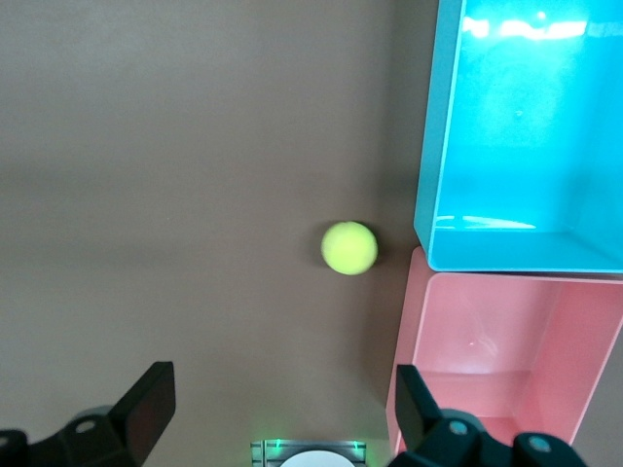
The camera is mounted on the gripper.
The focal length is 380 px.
- nearer item, the point at x=169, y=33 vs the point at x=526, y=447: The point at x=526, y=447
- more distant: the point at x=430, y=206 or the point at x=276, y=356: The point at x=276, y=356
- the tennis ball at x=348, y=248 depth estimate: 45.6 centimetres
- the tennis ball at x=348, y=248 / the point at x=201, y=166 distance: 20.6 centimetres
- straight-line distance the point at x=169, y=33 to the point at x=526, y=447: 46.8 centimetres
- the point at x=132, y=45-the point at x=326, y=270 closer to camera: The point at x=132, y=45
